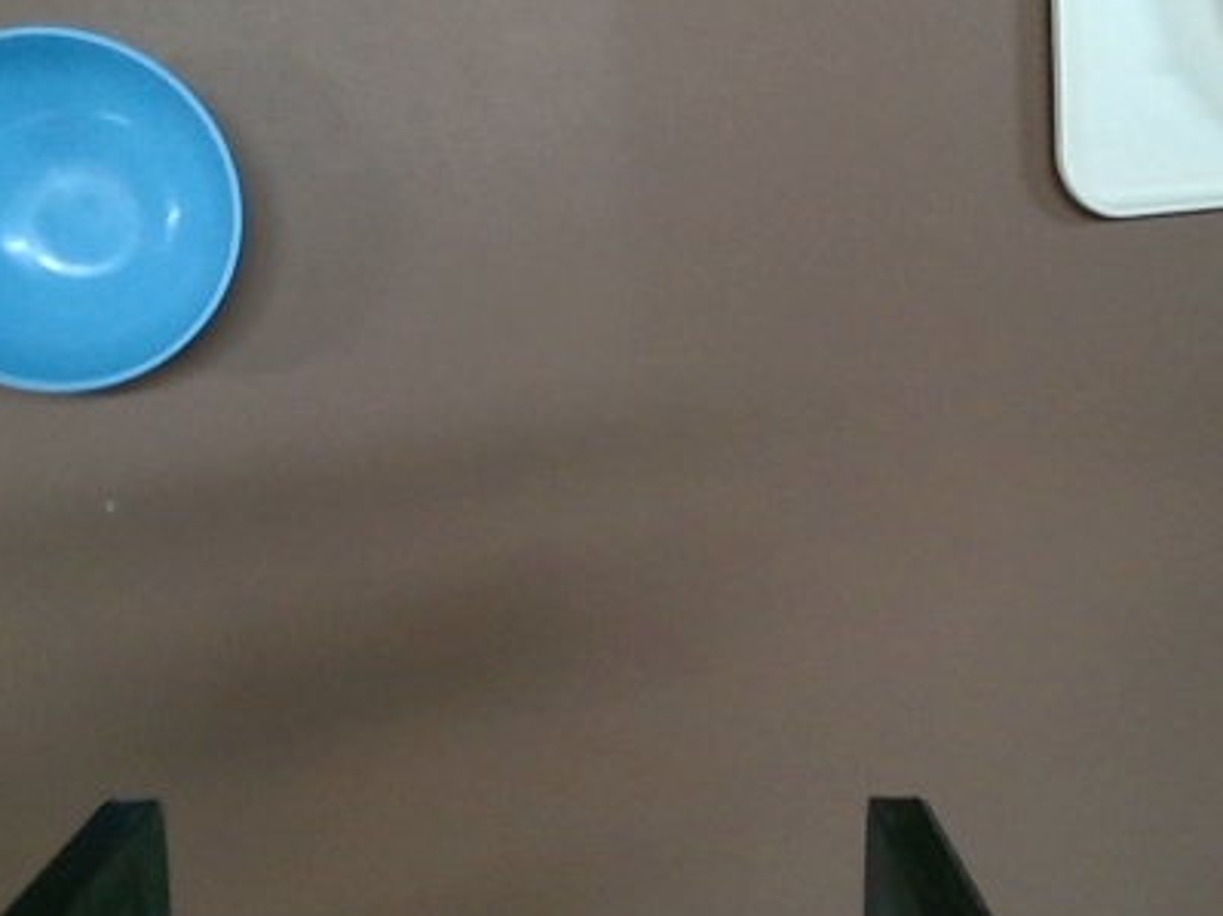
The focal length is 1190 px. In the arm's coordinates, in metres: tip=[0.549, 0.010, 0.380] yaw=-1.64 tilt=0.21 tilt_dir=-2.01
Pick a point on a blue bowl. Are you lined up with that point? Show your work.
Blue bowl: at (50, 212)
Spot straight below the gripper: (408, 389)
Error right in the image ≈ -0.139 m
Error up in the image ≈ 0.082 m
Image right, in the arm's axes = (cos(yaw), sin(yaw)) = (cos(-1.64), sin(-1.64)) = (-0.069, -0.998)
Image up, in the arm's axes = (-sin(yaw), cos(yaw)) = (0.998, -0.069)
Move = error right * image right + error up * image up = -0.139 * (-0.069, -0.998) + 0.082 * (0.998, -0.069) = (0.091, 0.133) m
Goal = tip + move = (0.549, 0.010) + (0.091, 0.133) = (0.640, 0.143) m
Distance to move = sqrt(0.091^2 + 0.133^2) = 0.161 m
Lined up (within 0.02 m)? 0.161 >= 0.02, so no
